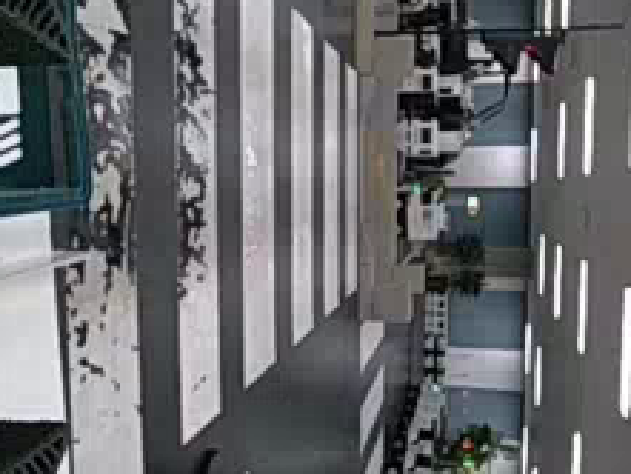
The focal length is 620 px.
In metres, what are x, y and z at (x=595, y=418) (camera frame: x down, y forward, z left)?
(2.124, 7.244, -3.261)

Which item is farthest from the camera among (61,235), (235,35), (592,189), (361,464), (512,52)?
(592,189)

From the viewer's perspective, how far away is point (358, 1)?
6.178 metres

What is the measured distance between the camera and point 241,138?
3.153m

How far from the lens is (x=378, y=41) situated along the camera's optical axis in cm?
639.8

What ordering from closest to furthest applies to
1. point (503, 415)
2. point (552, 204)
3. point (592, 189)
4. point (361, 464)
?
point (361, 464), point (592, 189), point (552, 204), point (503, 415)

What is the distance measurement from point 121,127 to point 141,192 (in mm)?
251

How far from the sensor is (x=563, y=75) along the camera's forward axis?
990.1 centimetres

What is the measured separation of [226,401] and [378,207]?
4239mm

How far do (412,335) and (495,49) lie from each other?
7.974m

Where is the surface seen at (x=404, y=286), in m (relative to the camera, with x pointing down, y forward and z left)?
(0.544, 6.735, -0.951)

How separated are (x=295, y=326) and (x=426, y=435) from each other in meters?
6.968

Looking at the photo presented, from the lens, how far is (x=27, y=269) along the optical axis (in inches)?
19.98

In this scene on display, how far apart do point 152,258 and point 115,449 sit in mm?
679

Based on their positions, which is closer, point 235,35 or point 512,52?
point 235,35

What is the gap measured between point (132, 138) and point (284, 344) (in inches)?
84.49

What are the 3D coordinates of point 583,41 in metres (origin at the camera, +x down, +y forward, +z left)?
(-2.704, 8.608, -3.697)

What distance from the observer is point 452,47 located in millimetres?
9546

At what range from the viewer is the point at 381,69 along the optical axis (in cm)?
650.5

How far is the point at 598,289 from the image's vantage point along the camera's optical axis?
7385mm

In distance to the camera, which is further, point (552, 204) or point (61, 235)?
point (552, 204)

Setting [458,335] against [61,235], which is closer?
[61,235]

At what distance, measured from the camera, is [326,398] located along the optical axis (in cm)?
515.8
